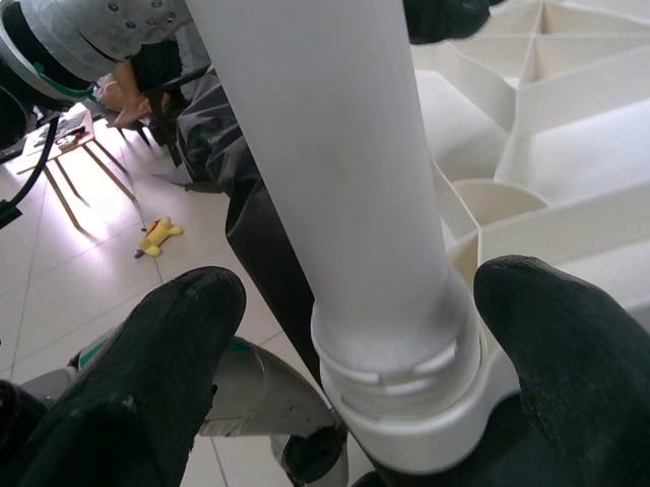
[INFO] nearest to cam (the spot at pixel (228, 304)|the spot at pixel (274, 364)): The spot at pixel (228, 304).
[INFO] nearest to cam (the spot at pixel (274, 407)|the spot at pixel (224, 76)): The spot at pixel (224, 76).
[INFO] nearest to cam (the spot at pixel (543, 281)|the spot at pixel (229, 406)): The spot at pixel (543, 281).
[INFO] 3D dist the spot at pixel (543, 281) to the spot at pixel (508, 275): 1.1 cm.
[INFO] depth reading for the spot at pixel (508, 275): 9.1 cm.
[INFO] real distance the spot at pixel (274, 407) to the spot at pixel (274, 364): 4.5 cm.
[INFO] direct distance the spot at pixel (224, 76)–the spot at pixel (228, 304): 5.1 cm.
